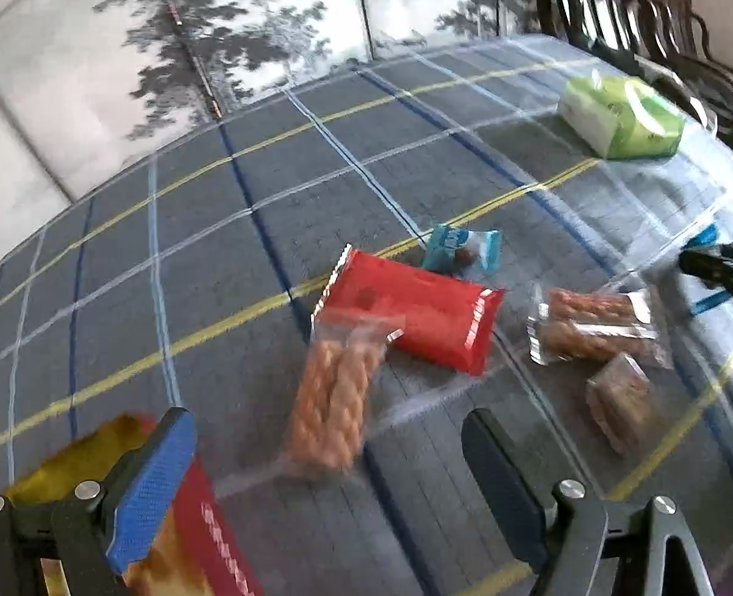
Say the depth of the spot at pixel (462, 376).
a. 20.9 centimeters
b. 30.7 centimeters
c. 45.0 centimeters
a
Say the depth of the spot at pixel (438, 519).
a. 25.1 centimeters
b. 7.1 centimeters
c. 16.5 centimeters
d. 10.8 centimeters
c
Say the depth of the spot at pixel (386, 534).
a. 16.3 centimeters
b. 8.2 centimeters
a
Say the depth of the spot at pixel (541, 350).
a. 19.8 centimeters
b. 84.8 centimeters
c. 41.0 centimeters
a
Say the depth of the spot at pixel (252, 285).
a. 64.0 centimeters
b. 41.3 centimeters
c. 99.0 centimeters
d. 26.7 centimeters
d
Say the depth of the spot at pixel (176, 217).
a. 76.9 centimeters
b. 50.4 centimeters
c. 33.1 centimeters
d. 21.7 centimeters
c
